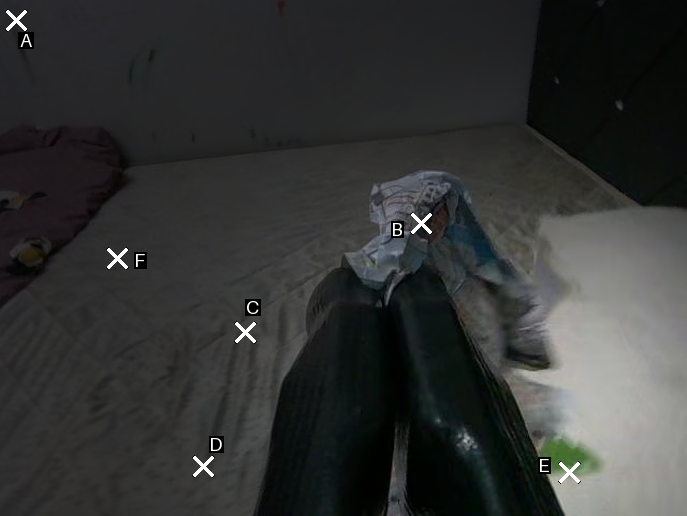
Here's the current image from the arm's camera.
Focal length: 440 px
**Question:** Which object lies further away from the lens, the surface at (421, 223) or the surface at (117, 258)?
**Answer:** surface at (117, 258)

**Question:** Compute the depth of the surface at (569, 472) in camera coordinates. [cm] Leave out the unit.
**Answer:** 32.6

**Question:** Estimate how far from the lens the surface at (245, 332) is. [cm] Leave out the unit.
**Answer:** 68.4

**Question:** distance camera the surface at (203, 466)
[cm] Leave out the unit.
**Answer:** 50.7

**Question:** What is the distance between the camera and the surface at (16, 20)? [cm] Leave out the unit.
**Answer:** 115.4

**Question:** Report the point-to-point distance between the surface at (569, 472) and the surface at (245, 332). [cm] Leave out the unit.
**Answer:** 48.3

